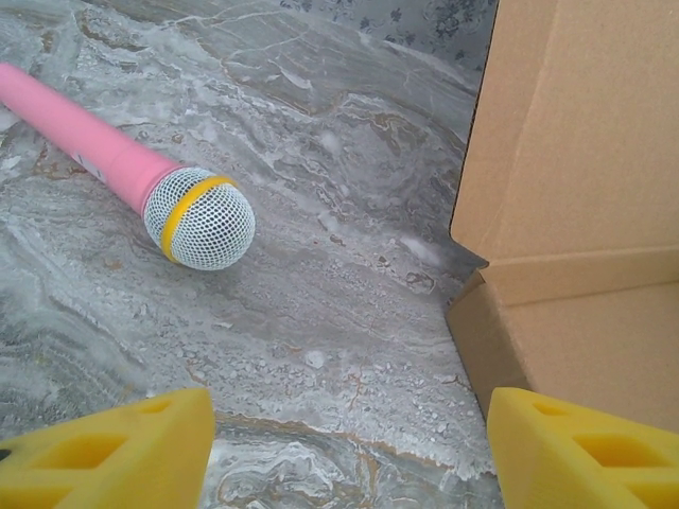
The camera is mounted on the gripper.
left/right distance from the fingertips to the cardboard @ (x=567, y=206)
Right by 12.9 cm.

do i go right to grab the pink cylindrical stick?
No.

In this picture, the pink microphone is left of the gripper or right?
Left.

How far does the pink microphone lie from the point of view of this shot?
20.0 cm.

Up or down, going by the wrist camera, to point the end effector at the pink cylindrical stick?
Up.

